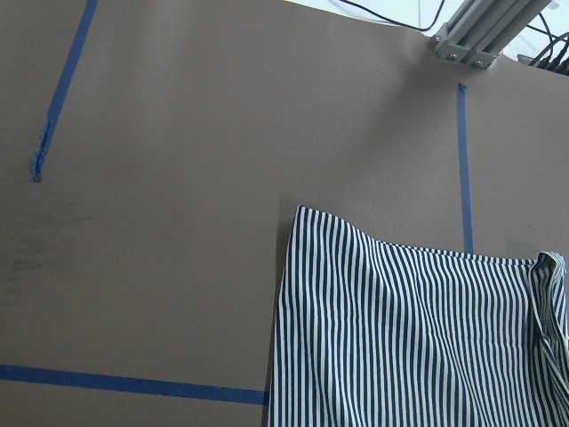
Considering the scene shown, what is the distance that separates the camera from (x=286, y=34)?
442 millimetres

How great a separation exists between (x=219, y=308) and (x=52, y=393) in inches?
5.14

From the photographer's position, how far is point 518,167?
0.45m

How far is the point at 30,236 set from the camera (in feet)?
1.06

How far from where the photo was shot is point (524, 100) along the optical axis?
1.583 feet

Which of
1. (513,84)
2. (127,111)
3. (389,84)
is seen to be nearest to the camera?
(127,111)

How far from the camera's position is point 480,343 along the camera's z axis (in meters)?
0.37

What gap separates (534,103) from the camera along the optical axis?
0.48 meters

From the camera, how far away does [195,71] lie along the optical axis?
1.321ft

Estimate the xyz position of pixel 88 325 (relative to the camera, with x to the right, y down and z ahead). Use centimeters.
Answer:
(-14.8, 8.2, 31.1)

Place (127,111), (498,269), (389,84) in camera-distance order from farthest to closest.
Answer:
(389,84), (498,269), (127,111)

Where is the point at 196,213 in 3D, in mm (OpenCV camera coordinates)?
(-77, -2, 357)

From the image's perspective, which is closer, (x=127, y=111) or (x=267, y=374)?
(x=267, y=374)

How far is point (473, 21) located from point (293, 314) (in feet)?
1.14

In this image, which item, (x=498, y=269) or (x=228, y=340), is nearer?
(x=228, y=340)

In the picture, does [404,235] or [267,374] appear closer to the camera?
[267,374]

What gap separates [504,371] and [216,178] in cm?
30.8

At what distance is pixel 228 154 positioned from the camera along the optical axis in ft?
1.25

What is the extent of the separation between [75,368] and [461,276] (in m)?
0.34

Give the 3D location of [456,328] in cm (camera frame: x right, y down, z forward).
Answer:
(15.3, 10.1, 36.9)

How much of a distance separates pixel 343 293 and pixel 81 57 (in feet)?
1.05

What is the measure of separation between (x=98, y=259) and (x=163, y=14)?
254 millimetres

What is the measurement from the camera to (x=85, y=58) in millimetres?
382
